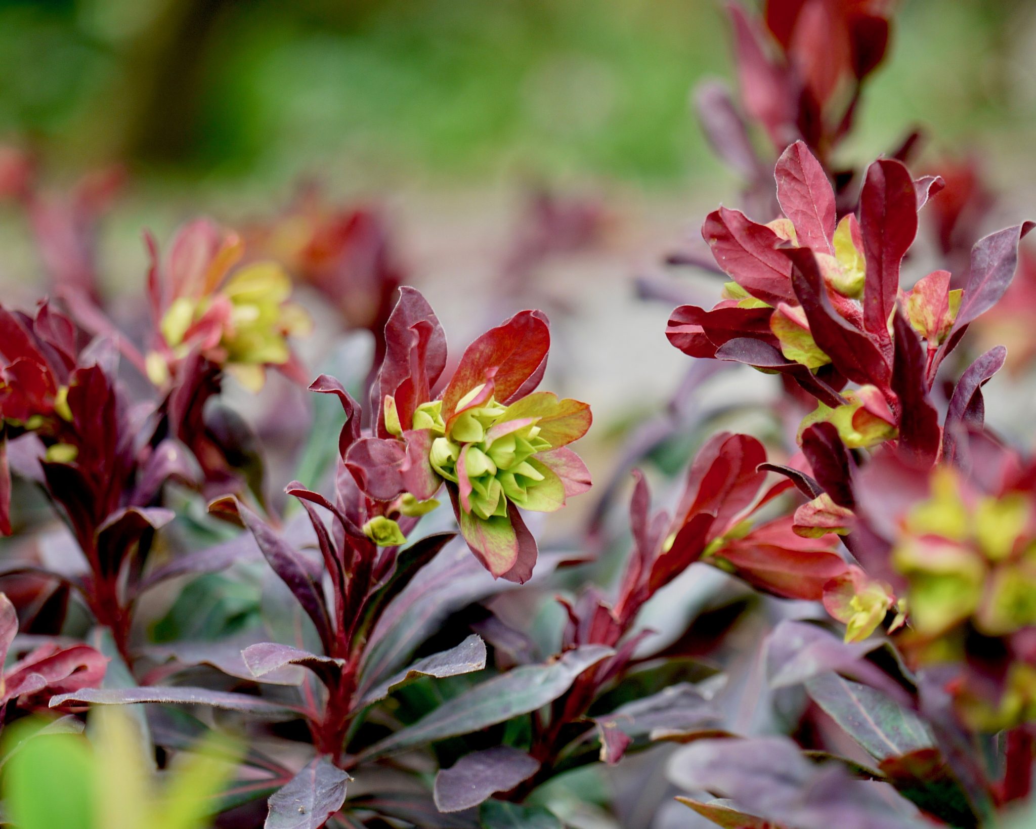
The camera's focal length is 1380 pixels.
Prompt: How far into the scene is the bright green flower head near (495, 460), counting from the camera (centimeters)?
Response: 27.7

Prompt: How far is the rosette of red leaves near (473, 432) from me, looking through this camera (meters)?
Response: 0.277

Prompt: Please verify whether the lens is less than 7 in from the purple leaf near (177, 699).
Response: no

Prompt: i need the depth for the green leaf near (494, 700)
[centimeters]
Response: 31.5

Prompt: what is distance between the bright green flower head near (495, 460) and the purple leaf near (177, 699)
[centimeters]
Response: 8.3

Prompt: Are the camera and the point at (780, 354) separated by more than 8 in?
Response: yes

